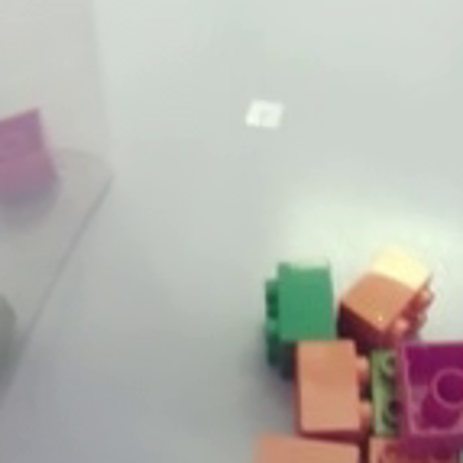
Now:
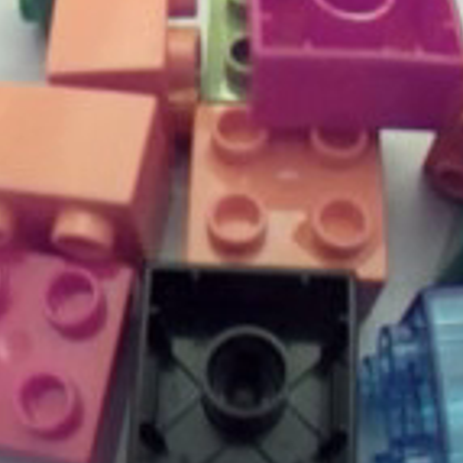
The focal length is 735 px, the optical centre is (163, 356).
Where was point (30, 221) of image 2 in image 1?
out of view
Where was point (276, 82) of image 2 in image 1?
[417, 443]
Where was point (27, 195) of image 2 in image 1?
out of view
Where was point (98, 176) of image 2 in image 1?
out of view
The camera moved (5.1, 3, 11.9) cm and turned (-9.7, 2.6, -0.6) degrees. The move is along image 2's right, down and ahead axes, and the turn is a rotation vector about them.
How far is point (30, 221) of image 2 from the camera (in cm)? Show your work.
Same point in image 1: out of view, so can't triangulate
Depth by eye ≈ 11.0 cm
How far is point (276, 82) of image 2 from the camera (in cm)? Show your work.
Same point in image 1: (417, 443)
Lens distortion: too large to triangulate
Depth by eye ≈ 10.0 cm
